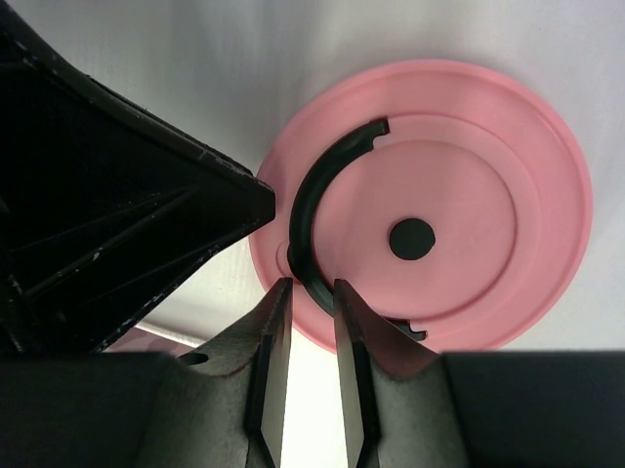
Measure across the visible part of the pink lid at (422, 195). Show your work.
Actual size ≈ 11.7 cm
Edge pixels: (276, 142), (582, 253)
Size in the image = √((582 − 276)² + (253 − 142)²) = 326 px
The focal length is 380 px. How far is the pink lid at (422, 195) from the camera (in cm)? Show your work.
Depth = focal length × actual size / size in the image = 380 × 11.7 / 326 = 13.6 cm
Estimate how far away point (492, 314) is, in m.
0.15
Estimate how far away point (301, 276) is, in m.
0.15
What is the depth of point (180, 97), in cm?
14.5
